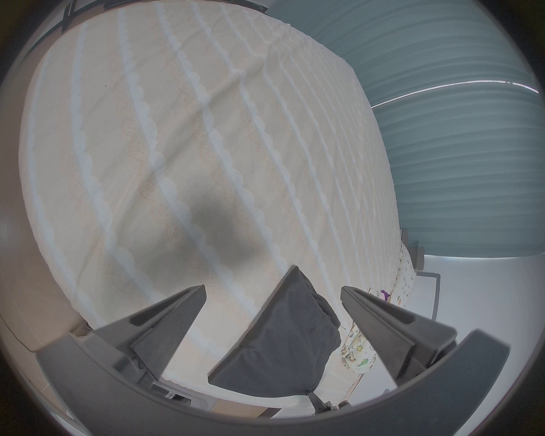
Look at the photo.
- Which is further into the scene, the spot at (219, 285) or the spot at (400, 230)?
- the spot at (400, 230)
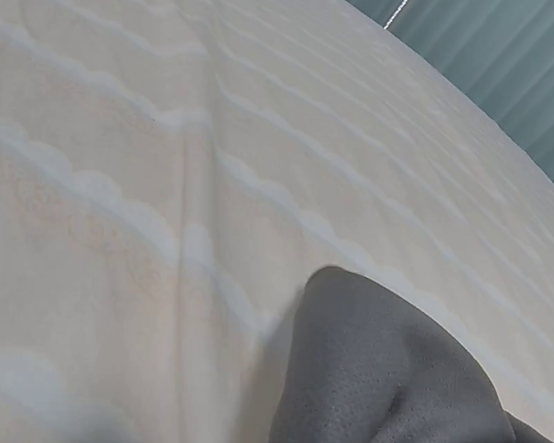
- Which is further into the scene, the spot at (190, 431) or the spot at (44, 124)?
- the spot at (44, 124)
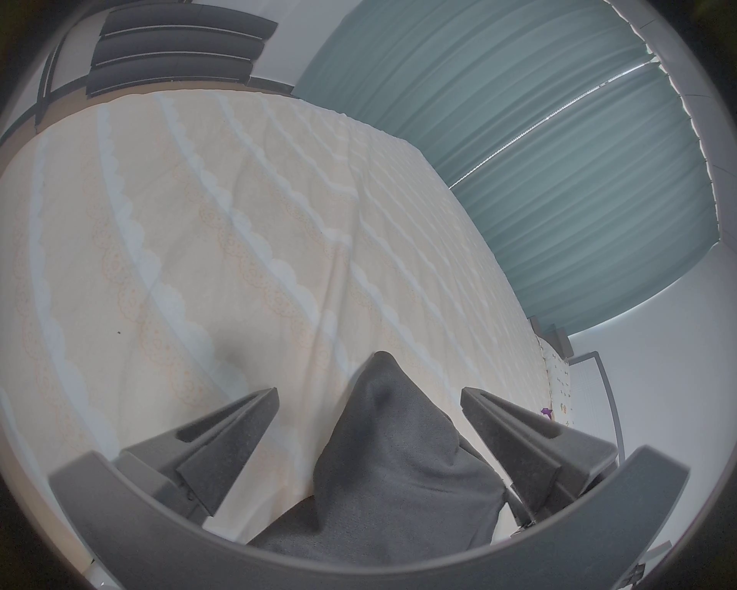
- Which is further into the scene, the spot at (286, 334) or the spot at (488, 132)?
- the spot at (488, 132)
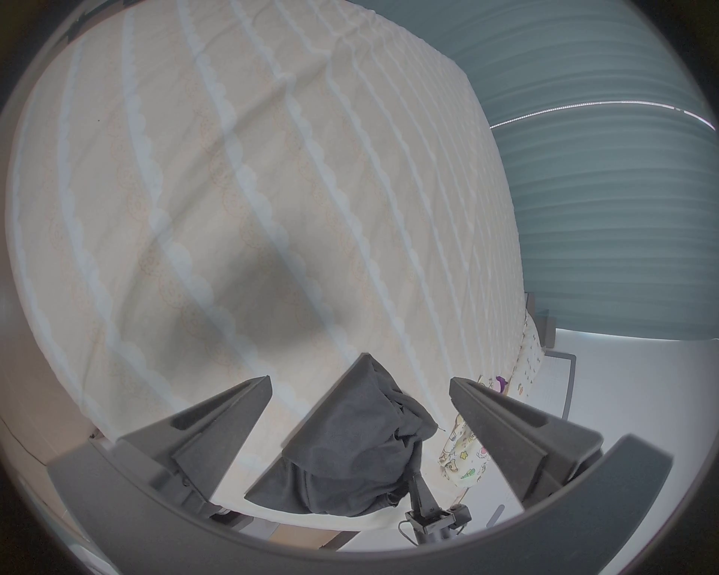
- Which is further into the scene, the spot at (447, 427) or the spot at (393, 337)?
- the spot at (447, 427)
